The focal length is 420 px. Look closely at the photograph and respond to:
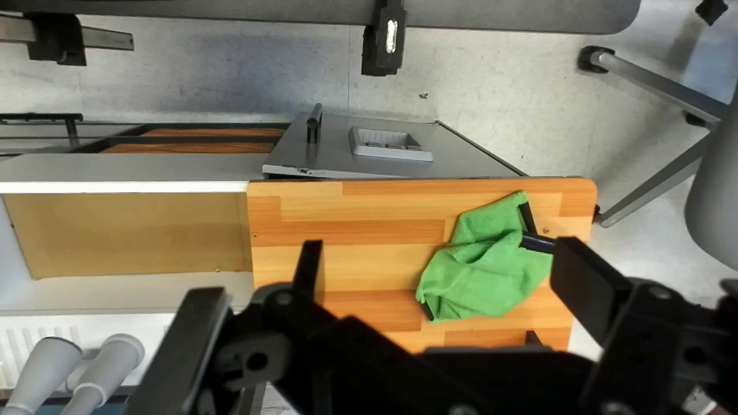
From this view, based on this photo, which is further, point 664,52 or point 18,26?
point 664,52

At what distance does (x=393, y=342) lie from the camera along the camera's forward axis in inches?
3.55

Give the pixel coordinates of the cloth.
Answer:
[481,271]

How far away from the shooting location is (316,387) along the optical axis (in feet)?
0.312

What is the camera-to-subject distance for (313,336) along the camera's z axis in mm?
92

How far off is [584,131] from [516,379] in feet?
3.933

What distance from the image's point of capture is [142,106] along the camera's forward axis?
3.213 feet

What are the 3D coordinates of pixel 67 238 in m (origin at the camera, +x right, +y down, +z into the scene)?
(-0.402, 0.039, 0.563)

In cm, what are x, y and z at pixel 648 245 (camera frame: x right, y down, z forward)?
(86.7, 11.3, 131.8)

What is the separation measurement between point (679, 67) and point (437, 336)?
1.028 meters

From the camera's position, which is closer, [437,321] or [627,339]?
[627,339]

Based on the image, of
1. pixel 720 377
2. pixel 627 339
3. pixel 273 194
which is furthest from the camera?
pixel 273 194

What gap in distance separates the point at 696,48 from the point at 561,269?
125.6 centimetres

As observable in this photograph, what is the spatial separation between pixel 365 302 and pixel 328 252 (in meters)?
0.083

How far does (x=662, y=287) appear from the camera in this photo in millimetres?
116

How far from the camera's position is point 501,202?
1.594 feet

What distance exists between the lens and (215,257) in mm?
588

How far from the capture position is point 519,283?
0.512m
